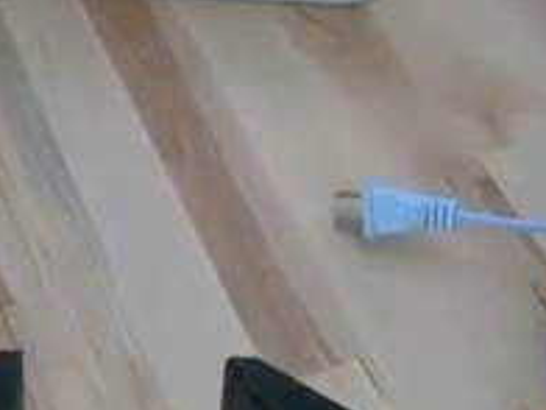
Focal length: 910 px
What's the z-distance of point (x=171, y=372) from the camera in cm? 39.9
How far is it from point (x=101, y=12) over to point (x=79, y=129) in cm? 7.8
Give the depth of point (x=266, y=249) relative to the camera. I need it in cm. 42.9
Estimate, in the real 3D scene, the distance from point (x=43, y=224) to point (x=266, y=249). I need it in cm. 10.7
